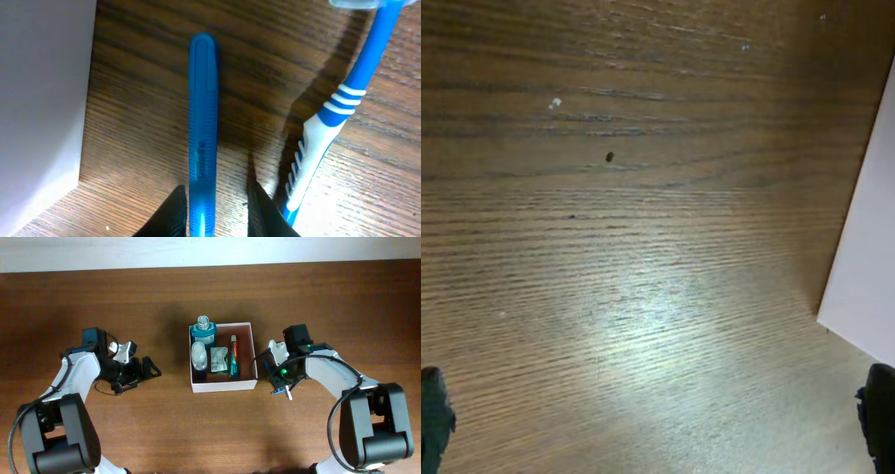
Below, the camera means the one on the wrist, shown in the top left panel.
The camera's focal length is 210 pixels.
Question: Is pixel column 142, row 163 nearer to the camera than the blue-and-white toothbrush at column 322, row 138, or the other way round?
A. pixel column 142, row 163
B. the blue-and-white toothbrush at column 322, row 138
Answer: B

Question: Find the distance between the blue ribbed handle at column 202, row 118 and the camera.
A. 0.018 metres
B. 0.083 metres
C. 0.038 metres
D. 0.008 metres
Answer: B

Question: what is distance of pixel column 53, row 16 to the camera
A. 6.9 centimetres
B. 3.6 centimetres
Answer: A

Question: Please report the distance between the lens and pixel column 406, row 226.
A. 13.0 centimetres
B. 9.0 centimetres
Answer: B

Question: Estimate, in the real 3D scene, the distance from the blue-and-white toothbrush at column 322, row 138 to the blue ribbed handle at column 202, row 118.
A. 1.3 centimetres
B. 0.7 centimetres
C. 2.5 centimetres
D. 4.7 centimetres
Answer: D

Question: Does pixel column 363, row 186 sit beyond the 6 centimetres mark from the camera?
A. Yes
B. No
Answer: A

